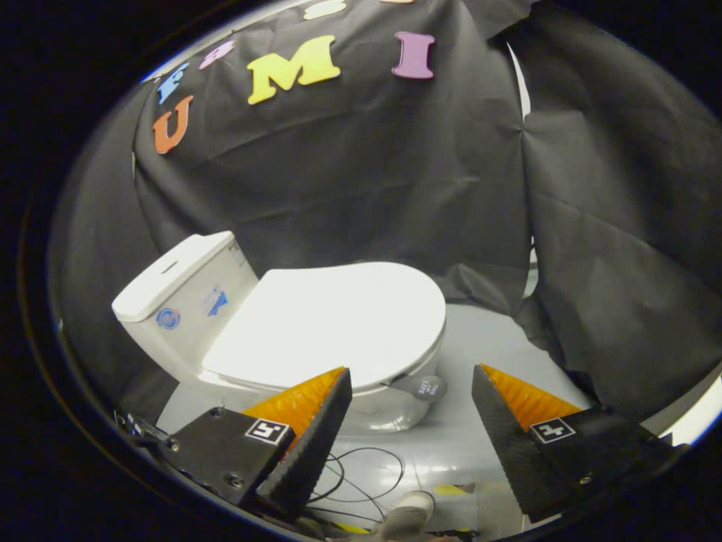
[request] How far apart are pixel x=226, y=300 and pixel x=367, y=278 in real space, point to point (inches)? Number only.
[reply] 14.3
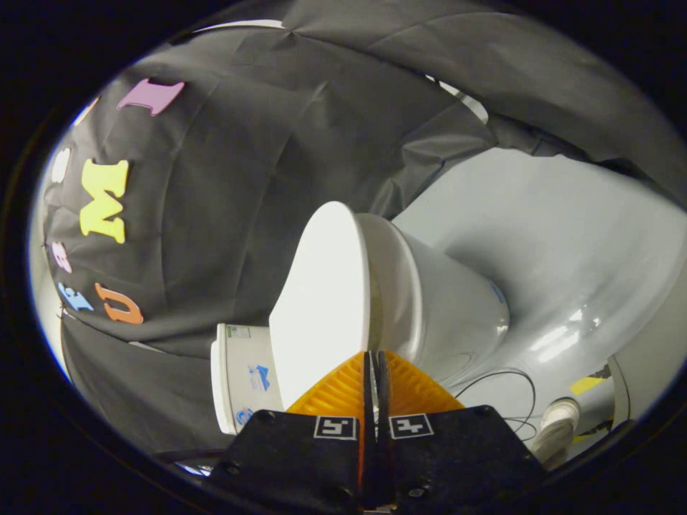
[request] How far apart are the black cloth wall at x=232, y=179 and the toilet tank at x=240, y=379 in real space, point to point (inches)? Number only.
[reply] 31.0
